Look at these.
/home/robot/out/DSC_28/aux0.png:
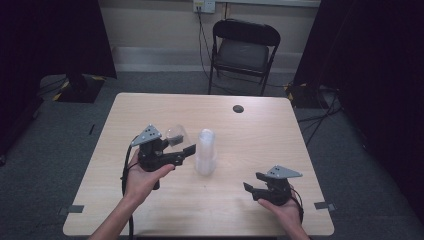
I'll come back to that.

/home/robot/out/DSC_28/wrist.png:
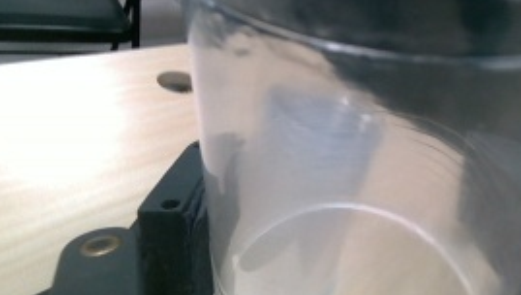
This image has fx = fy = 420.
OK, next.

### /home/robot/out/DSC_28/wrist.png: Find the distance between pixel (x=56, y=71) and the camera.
It's roughly 473 mm from the lens.

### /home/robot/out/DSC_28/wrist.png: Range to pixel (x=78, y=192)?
It's about 347 mm away.

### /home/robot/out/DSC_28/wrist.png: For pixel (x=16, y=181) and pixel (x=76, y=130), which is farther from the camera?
Pixel (x=76, y=130) is the more distant one.

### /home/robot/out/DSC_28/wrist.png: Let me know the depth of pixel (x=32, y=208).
I'd say 326 mm.

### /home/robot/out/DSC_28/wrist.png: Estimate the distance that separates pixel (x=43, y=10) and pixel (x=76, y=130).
They're about 824 mm apart.

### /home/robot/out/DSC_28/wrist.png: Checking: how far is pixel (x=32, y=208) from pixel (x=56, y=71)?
Estimated: 200 mm.

